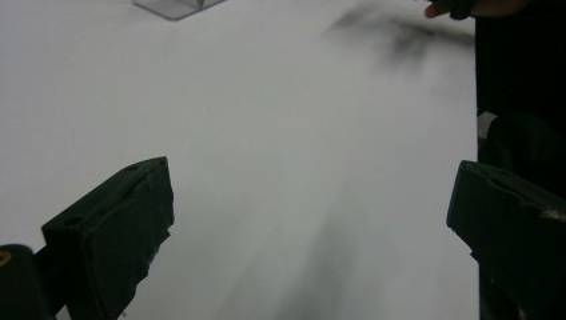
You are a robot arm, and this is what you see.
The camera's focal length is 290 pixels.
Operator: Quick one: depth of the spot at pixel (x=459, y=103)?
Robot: About 290 millimeters.
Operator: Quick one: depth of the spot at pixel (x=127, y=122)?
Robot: About 193 millimeters.
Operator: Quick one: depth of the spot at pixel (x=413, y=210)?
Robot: About 187 millimeters.
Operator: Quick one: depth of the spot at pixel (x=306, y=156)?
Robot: About 202 millimeters.
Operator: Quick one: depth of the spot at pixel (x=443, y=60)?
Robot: About 349 millimeters.
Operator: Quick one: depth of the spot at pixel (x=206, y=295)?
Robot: About 131 millimeters.
